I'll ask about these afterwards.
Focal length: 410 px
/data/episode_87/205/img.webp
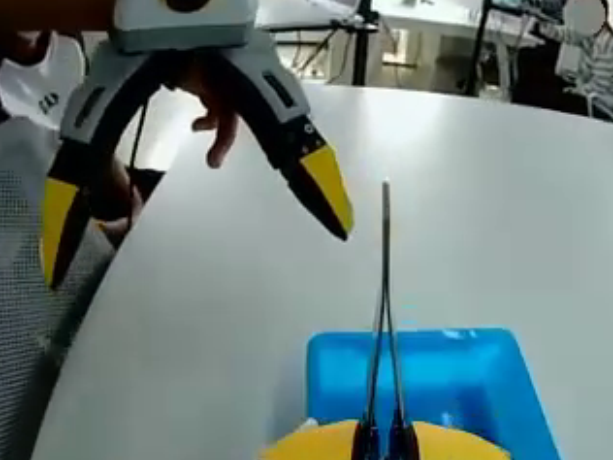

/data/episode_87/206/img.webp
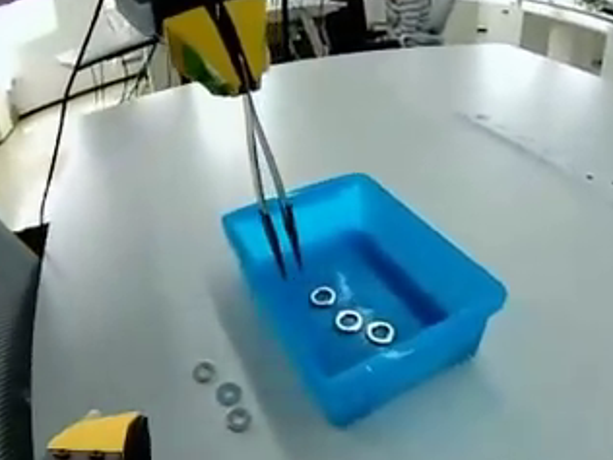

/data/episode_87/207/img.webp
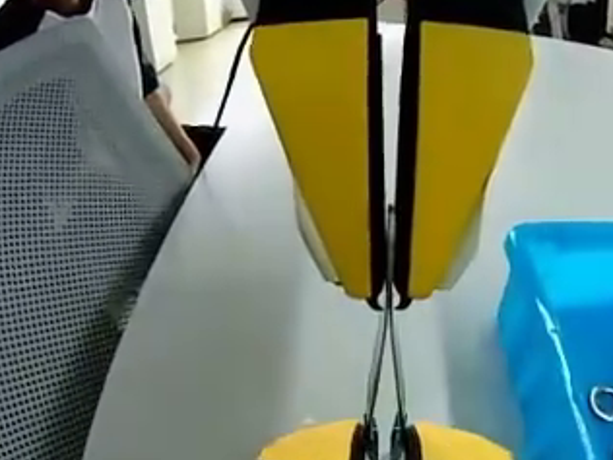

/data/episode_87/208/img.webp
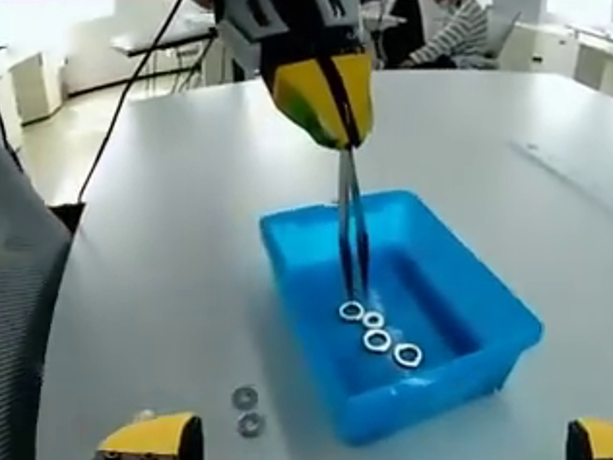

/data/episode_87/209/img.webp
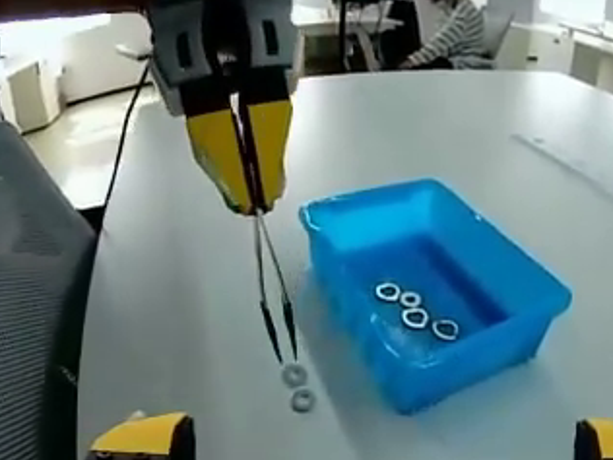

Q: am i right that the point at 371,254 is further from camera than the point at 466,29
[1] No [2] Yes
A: 1
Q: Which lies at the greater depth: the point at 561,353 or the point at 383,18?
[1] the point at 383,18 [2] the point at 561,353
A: 1
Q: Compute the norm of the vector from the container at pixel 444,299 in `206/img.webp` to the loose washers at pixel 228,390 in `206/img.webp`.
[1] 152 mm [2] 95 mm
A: 1
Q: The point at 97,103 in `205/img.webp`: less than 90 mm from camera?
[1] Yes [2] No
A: 2
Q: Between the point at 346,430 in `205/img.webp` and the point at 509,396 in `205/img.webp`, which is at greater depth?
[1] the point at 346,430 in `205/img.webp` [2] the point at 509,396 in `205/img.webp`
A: 2
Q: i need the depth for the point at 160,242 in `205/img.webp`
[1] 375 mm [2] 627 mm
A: 1
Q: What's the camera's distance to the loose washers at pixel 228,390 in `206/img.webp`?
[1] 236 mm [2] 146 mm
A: 1
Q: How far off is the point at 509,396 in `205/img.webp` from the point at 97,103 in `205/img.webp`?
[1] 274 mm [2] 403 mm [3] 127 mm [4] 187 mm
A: 1
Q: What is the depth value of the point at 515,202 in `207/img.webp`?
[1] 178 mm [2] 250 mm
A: 2
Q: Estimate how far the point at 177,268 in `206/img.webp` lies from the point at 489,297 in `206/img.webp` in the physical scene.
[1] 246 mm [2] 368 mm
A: 1
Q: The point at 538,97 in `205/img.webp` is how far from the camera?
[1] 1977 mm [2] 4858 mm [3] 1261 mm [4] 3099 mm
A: 1
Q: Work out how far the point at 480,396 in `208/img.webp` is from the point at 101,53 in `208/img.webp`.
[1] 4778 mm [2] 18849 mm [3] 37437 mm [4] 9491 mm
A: 1
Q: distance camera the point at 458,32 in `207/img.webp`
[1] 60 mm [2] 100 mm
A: 1
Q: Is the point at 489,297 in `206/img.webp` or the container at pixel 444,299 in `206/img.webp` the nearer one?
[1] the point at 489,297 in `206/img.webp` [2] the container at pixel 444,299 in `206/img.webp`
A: 1
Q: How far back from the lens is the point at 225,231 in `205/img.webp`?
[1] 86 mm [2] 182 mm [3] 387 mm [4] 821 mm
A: 3
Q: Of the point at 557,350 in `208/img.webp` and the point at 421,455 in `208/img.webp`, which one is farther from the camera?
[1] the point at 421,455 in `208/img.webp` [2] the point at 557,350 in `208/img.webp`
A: 2
